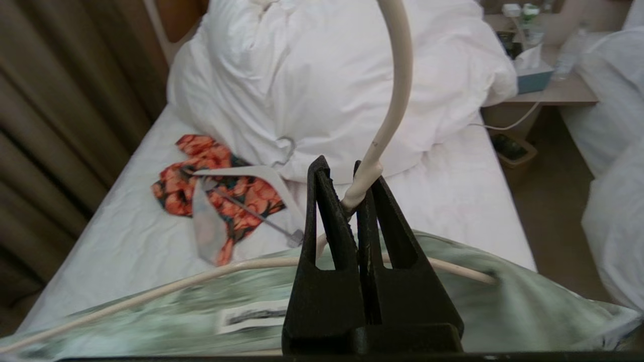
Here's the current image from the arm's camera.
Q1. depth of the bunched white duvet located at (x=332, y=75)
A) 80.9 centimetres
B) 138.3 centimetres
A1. A

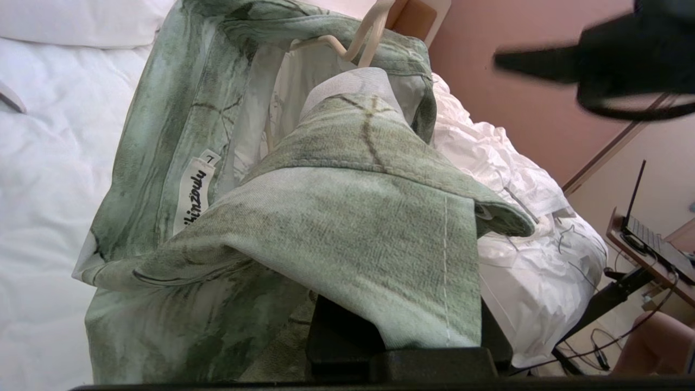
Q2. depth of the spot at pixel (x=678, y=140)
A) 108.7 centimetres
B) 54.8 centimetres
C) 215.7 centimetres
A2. C

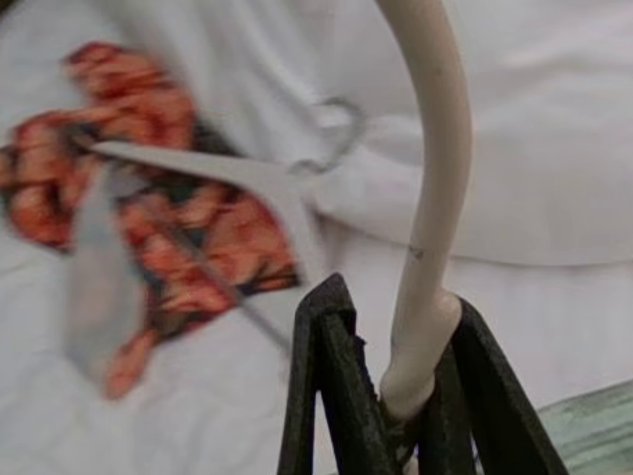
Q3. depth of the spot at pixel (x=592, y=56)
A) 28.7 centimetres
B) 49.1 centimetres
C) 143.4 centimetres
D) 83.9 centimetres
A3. D

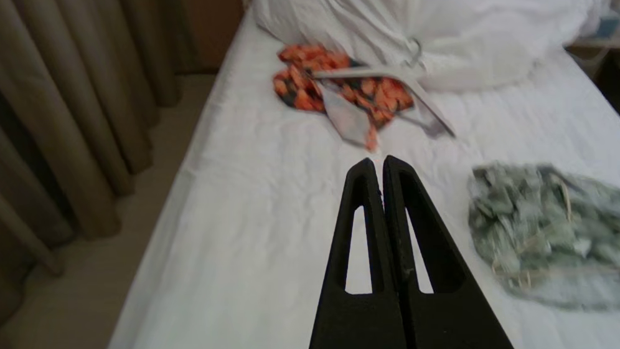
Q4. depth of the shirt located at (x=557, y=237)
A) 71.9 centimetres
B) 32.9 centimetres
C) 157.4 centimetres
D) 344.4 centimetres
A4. A

